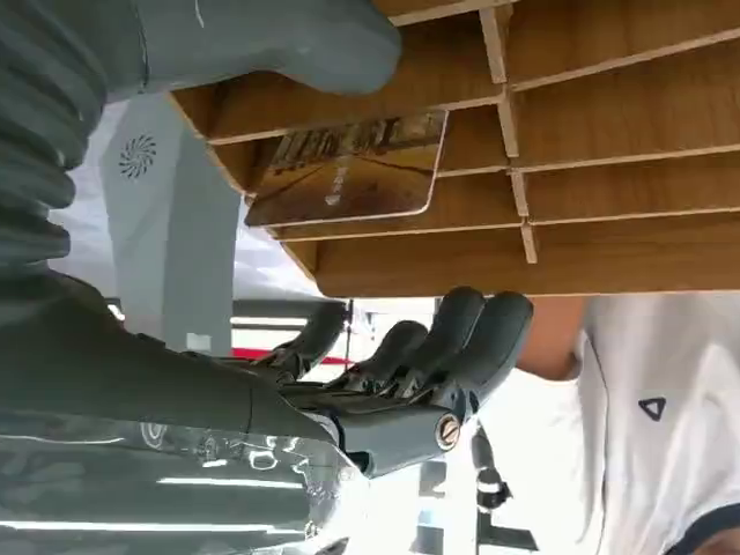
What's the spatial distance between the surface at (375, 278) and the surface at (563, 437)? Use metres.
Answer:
roughly 0.561 m
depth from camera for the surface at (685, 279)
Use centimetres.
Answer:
That's 17.3 cm.
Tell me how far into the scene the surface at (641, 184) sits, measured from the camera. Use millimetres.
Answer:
Maybe 161 mm.
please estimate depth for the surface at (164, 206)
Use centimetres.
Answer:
Estimated at 125.4 cm.
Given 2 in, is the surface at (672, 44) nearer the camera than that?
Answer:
Nope
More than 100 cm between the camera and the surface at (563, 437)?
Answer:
Nope
